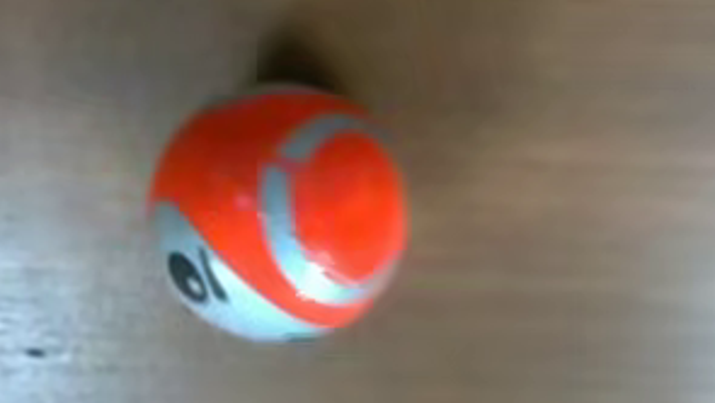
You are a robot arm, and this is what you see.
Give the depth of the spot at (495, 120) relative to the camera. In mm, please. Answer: That's 199 mm.
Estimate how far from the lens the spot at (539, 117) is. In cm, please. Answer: The spot at (539, 117) sits about 19.7 cm away.
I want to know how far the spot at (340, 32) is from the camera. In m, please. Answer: The spot at (340, 32) sits about 0.195 m away.
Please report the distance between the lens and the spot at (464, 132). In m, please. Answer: Maybe 0.201 m.
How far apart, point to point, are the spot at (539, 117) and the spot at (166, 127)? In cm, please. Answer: Best guess: 9.7 cm.
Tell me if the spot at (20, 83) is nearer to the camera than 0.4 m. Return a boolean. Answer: true
